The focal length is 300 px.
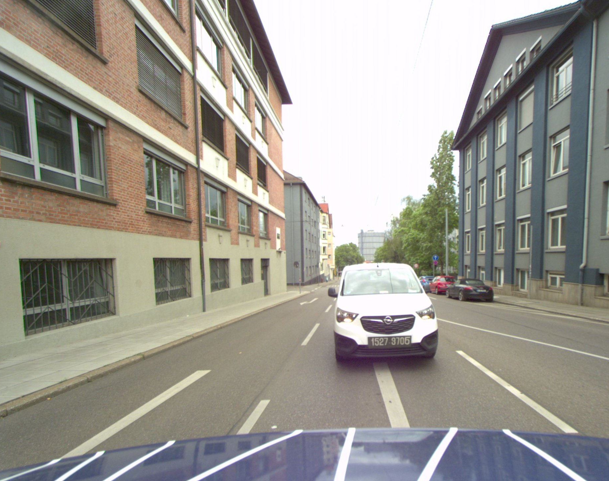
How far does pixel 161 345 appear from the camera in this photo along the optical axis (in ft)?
25.8

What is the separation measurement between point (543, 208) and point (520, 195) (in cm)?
286

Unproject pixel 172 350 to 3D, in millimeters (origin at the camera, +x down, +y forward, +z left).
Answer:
(2614, 7425, 3030)

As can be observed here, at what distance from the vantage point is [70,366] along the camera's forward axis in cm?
625

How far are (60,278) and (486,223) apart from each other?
79.8 ft

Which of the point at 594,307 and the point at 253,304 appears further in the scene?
the point at 253,304

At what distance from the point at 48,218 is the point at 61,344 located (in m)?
2.73

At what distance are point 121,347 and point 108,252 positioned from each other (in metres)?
2.63

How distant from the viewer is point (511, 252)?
58.4ft

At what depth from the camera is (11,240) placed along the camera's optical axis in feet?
22.1

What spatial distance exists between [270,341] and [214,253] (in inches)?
311

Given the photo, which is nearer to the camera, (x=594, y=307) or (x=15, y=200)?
(x=15, y=200)

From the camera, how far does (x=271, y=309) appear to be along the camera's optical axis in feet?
51.1

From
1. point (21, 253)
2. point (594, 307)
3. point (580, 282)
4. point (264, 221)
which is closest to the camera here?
point (21, 253)

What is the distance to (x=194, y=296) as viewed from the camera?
42.3ft

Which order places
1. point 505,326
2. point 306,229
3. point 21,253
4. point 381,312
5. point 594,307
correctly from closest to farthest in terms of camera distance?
point 381,312 < point 21,253 < point 505,326 < point 594,307 < point 306,229

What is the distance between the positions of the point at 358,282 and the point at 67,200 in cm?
690

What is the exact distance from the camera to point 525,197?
1669 cm

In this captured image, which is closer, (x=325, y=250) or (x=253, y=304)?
(x=253, y=304)

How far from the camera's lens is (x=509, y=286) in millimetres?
17733

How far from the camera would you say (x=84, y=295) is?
328 inches

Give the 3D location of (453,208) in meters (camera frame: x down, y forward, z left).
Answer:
(-4.18, 37.28, -19.50)

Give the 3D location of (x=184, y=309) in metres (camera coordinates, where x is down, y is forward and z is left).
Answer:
(2.70, 12.12, 4.42)
